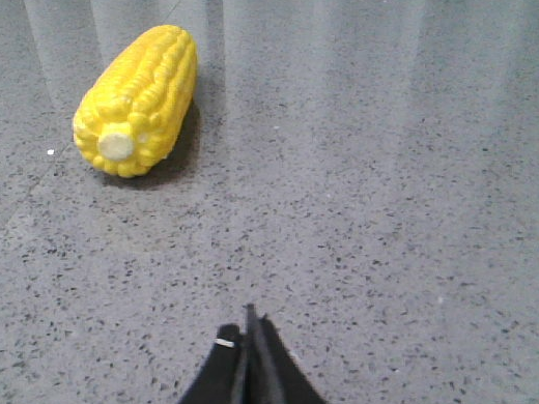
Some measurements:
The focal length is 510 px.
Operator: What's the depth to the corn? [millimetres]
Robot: 235 millimeters
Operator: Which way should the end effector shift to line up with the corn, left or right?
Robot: left
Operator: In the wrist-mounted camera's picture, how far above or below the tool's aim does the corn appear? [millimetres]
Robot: 33 millimeters up
